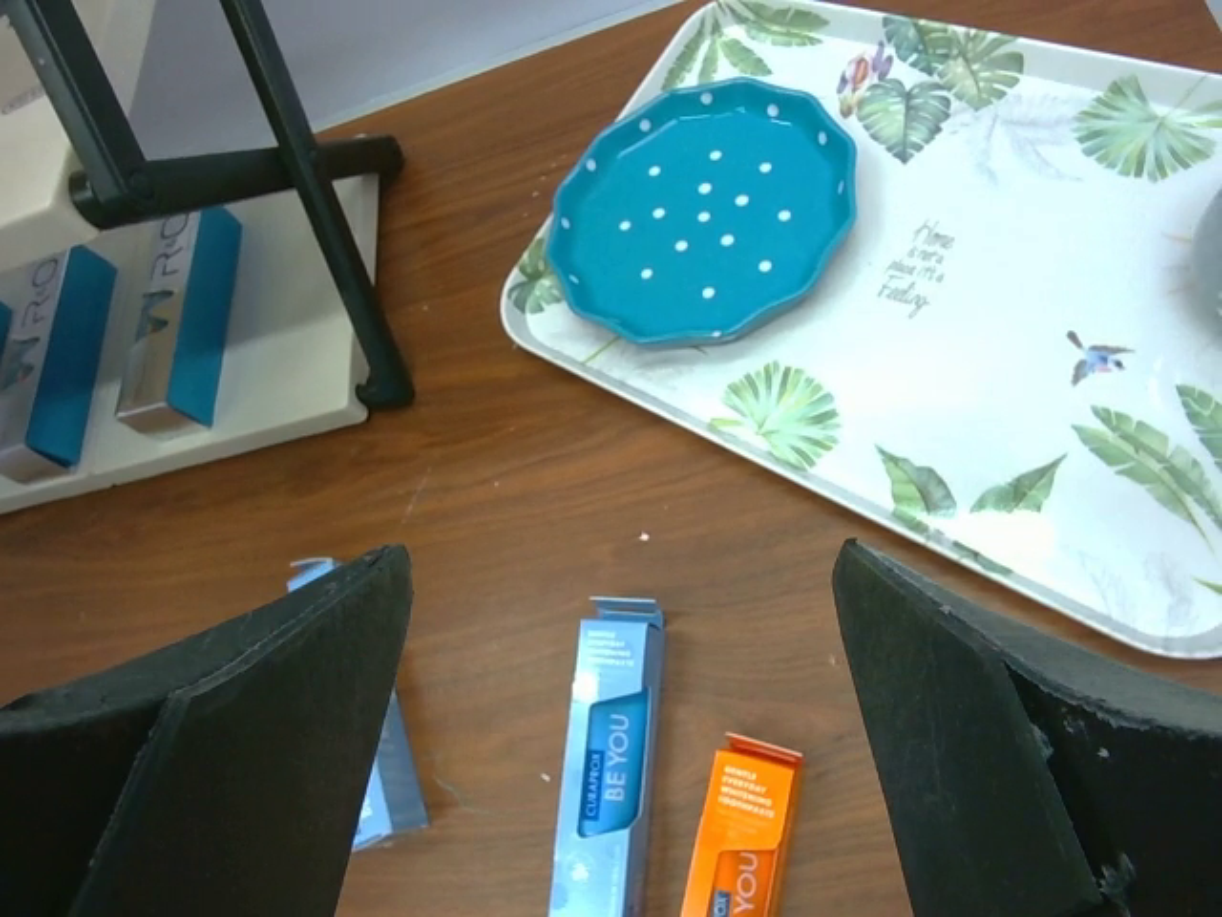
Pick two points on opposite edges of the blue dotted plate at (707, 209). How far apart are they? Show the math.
Actual size: about 19.2 cm
Edges: (565, 297), (842, 131)
Size in pixels = sqrt((842 - 565)^2 + (297 - 131)^2) = 323 px
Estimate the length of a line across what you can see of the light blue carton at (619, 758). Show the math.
Actual size: about 4.3 cm
Edges: (566, 754), (651, 761)
Size in pixels = sqrt((651 - 566)^2 + (761 - 754)^2) = 85 px
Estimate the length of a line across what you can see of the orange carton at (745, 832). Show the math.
Actual size: about 3.9 cm
Edges: (699, 823), (787, 841)
Size in pixels = sqrt((787 - 699)^2 + (841 - 823)^2) = 90 px
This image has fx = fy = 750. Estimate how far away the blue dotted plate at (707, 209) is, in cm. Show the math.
Distance from the camera = focal length * actual size / size in pixels = 750 * 19.2 / 323 = 44.6 cm
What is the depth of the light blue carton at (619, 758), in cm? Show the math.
Distance from the camera = focal length * actual size / size in pixels = 750 * 4.3 / 85 = 37.9 cm
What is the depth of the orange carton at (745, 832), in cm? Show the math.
Distance from the camera = focal length * actual size / size in pixels = 750 * 3.9 / 90 = 32.5 cm
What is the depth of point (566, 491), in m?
0.455
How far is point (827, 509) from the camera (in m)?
0.402
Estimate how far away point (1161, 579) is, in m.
0.340
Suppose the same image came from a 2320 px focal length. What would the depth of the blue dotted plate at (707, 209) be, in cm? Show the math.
Distance from the camera = focal length * actual size / size in pixels = 2320 * 19.2 / 323 = 137.9 cm
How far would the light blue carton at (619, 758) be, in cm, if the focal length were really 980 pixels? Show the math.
Distance from the camera = focal length * actual size / size in pixels = 980 * 4.3 / 85 = 49.6 cm
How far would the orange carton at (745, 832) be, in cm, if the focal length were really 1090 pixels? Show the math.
Distance from the camera = focal length * actual size / size in pixels = 1090 * 3.9 / 90 = 47.2 cm
